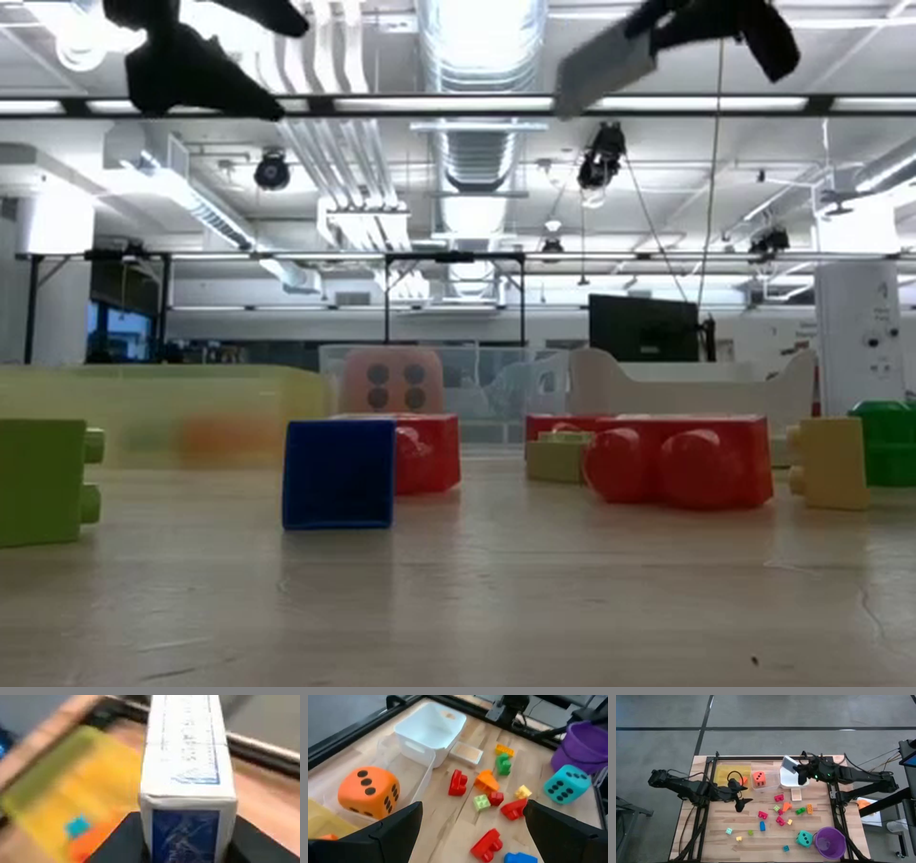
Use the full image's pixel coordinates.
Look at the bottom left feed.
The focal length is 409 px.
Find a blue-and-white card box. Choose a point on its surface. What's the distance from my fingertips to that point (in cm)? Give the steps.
Where the fingertips would meet: pixel (187, 835), depth ≈ 10.9 cm
Blue-and-white card box: pixel (183, 757), depth ≈ 8.5 cm
Forward = object depth − fingertip depth = 8.5 − 10.9 = -2.4 cm
Right of the fingertips ≈ -0.3 cm
Down from the fingertips ≈ -2.0 cm
Total distance = √(forward² + right² + down²) = √((-2.4)² + (-0.3)² + (-2.0)²) = 3.1 cm
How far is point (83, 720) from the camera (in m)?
0.801
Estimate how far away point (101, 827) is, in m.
0.559
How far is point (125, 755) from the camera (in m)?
0.688
